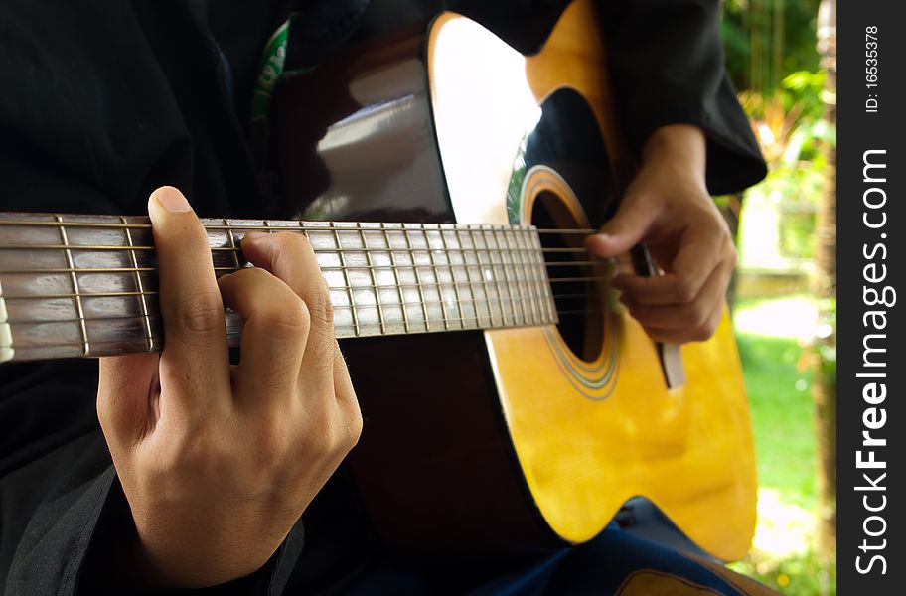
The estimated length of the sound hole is 9.9 centimeters.
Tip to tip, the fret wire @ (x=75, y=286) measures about 4.4 centimeters.
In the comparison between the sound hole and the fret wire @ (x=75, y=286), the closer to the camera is the fret wire.
